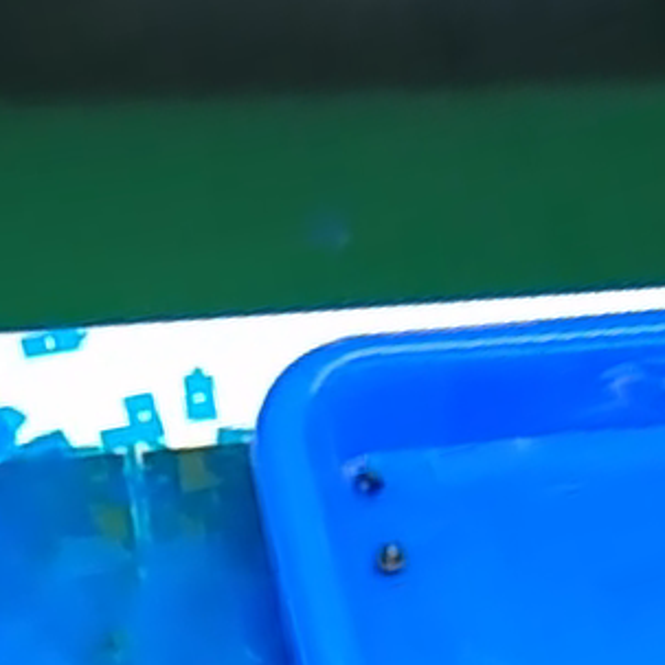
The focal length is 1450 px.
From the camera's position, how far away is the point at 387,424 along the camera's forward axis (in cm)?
34.0

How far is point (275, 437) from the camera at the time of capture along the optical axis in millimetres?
321

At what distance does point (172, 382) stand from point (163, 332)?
17mm

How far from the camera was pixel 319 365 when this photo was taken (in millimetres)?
332

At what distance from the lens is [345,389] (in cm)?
33.3

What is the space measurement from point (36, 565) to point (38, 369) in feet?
0.190

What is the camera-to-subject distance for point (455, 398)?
0.347 meters

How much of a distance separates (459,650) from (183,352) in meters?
0.106

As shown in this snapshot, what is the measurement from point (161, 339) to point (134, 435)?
30 mm

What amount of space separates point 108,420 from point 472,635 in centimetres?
10.3

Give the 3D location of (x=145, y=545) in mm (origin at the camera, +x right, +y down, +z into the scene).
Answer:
(-44, 50, 336)

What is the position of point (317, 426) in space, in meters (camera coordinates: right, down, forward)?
(-0.003, 0.021, 0.327)

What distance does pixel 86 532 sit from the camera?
1.101 feet

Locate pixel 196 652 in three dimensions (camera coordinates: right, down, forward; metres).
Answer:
(-0.030, 0.071, 0.319)

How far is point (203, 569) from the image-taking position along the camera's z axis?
334 millimetres

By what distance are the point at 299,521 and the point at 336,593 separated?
1.8 centimetres

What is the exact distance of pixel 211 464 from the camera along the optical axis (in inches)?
13.91

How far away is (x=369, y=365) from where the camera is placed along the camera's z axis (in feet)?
1.102
